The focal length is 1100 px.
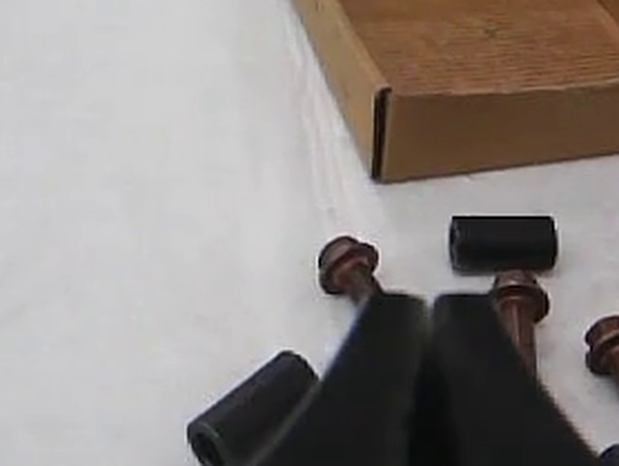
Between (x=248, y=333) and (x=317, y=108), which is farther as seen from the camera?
(x=317, y=108)

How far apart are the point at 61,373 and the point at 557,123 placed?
18.2 centimetres

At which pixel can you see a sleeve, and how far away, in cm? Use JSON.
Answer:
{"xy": [252, 413], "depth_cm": 28.9}

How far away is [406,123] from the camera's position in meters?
0.36

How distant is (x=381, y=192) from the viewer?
1.237ft

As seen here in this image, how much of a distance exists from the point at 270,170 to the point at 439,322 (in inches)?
10.99

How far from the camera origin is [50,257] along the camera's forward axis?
13.74 inches

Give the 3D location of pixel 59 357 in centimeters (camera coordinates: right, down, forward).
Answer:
(-6.8, 3.3, 31.9)

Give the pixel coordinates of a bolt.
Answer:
(517, 313)

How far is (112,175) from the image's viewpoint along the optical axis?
38.1 cm

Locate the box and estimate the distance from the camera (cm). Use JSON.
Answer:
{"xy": [562, 112], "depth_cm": 37.8}

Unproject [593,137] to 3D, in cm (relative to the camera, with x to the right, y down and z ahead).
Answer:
(10.2, -3.4, 38.8)

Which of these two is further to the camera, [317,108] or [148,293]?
[317,108]

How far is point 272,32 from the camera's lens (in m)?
0.45

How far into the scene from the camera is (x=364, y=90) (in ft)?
1.22

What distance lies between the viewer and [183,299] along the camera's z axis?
336 mm

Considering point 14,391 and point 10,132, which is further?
point 10,132

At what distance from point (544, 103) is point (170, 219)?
0.13 m

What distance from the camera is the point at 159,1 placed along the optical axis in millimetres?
471

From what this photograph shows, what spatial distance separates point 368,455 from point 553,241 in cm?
26.8
